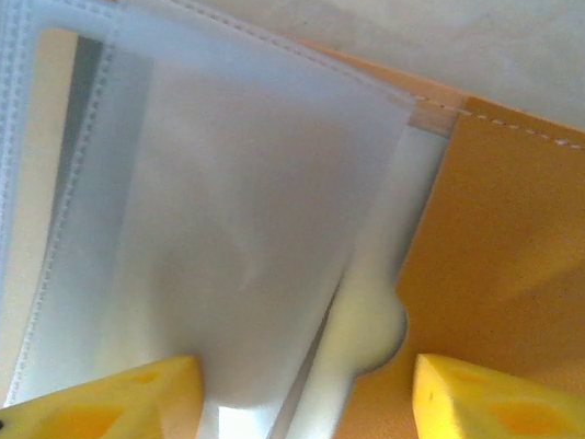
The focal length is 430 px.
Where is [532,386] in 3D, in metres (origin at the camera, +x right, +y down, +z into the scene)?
(0.041, 0.029, 0.073)

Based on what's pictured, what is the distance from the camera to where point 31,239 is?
0.096 m

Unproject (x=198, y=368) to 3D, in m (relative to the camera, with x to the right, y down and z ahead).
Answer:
(-0.020, 0.031, 0.092)

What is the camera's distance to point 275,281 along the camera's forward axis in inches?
3.56

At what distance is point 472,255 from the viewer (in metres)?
0.084

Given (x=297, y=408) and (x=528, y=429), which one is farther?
(x=297, y=408)

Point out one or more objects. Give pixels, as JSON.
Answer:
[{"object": "clear sleeve", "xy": [228, 241]}]

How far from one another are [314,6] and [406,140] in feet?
0.103

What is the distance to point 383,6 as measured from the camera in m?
0.080

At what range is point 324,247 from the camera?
0.089 metres

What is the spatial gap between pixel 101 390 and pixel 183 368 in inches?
0.59

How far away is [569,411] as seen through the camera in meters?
0.065

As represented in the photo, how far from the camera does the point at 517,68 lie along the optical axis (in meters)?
0.081

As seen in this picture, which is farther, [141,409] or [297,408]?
[297,408]

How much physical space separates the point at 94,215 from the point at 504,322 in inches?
3.47

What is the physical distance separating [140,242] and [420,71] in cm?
6.7

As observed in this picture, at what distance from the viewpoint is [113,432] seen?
61 millimetres
